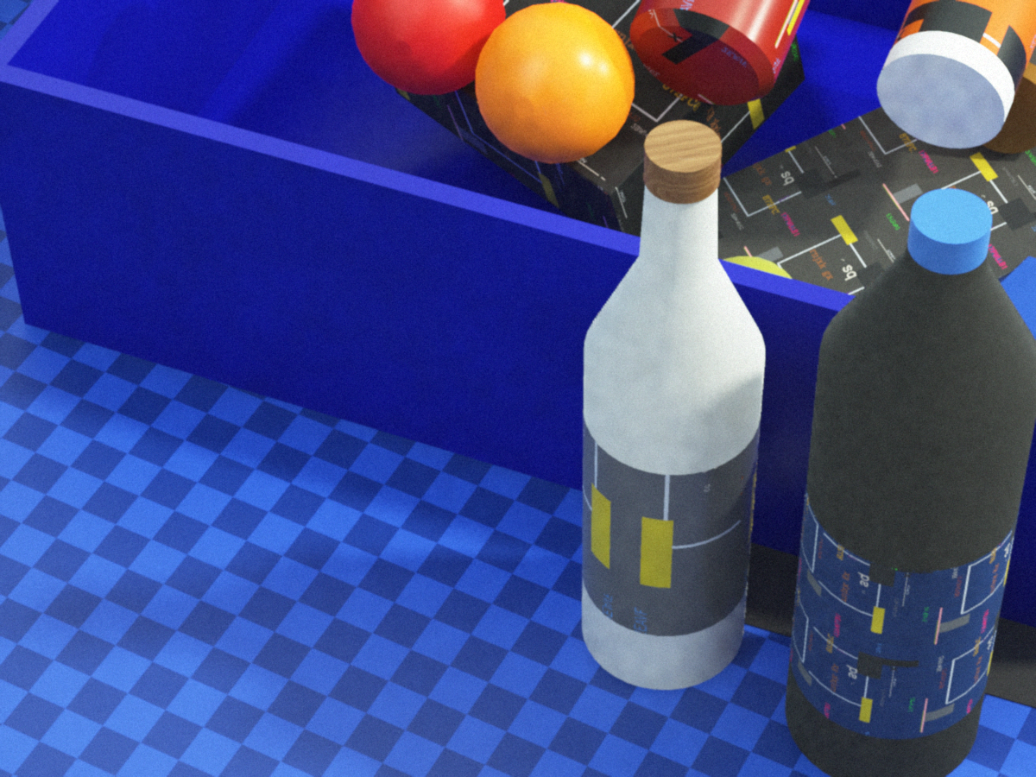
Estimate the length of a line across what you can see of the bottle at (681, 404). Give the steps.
Real size ~ 7.4 cm
Opposite edges: (584, 403), (761, 405)
Size in pixels = sqrt((761 - 584)**2 + (405 - 403)**2) = 177 px
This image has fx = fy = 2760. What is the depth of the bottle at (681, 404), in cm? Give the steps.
Depth = focal length * real size / size in pixels = 2760 * 7.4 / 177 = 115.4 cm
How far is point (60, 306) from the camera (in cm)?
141.1
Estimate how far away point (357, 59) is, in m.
1.57
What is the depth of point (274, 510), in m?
1.35
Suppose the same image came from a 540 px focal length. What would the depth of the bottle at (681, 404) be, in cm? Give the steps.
Depth = focal length * real size / size in pixels = 540 * 7.4 / 177 = 22.6 cm
